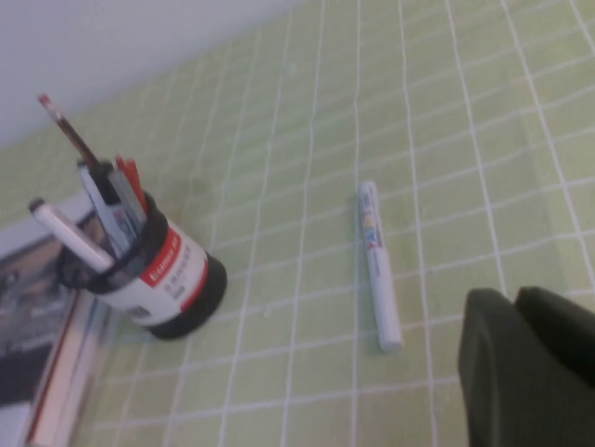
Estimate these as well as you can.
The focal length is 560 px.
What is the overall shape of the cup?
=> Roughly cylindrical
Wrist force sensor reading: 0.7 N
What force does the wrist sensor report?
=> The wrist sensor reports a force of 0.7 N.
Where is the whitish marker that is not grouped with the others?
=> It is lying on the green surface, to the right of the cup.
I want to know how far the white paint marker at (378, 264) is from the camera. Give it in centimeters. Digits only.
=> 37.9
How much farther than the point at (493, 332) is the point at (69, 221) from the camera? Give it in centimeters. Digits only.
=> 34.2
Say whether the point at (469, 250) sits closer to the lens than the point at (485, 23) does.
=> yes
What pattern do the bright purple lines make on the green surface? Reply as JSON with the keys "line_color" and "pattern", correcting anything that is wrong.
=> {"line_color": "pale whitish, not bright purple", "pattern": "grid"}
